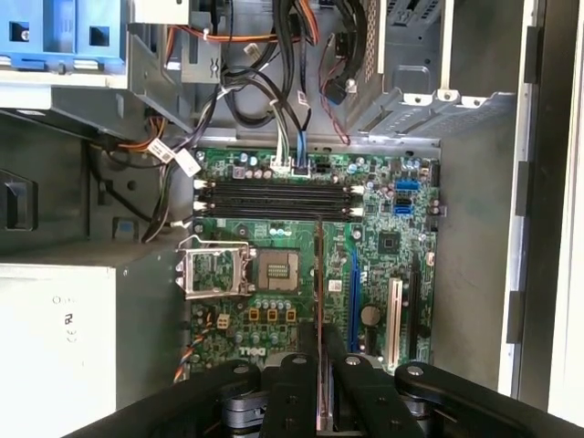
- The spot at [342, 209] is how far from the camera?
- 13.8 inches or so.
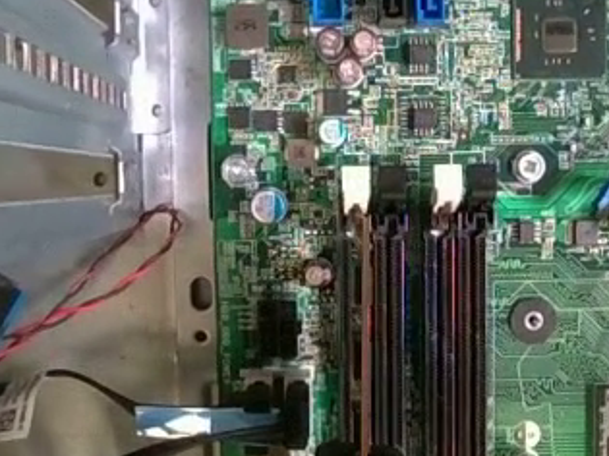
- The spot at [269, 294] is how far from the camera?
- 7.6 inches or so.
